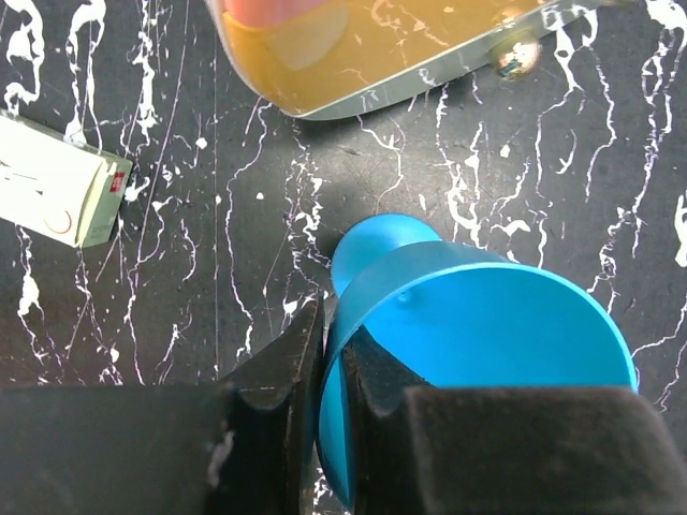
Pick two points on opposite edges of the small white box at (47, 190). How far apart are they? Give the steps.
Real size ≈ 5.4 cm
Edges: (32, 230), (67, 142)
Apparent size = sqrt((67 - 32)^2 + (230 - 142)^2) = 95 px
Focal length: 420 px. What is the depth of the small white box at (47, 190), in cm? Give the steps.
Distance from the camera = focal length * real size / apparent size = 420 * 5.4 / 95 = 23.9 cm
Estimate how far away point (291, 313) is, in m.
0.276
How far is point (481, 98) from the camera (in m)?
0.255
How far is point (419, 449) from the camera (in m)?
0.034
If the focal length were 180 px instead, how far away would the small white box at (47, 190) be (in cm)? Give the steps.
Distance from the camera = focal length * real size / apparent size = 180 * 5.4 / 95 = 10.2 cm
